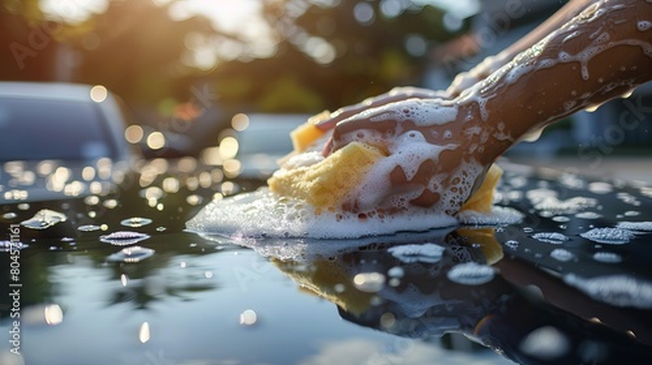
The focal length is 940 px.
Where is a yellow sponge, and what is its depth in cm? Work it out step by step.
Position in the image: (326, 176)
Edges: (271, 190), (382, 155)
Size in the image = sqrt((382 - 271)**2 + (190 - 155)**2) = 116 px
Real size ~ 9.0 cm
Depth = focal length * real size / size in the image = 940 * 9.0 / 116 = 72.9 cm
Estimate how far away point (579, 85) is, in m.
0.712
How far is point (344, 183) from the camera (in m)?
0.726
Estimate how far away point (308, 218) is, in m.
0.728
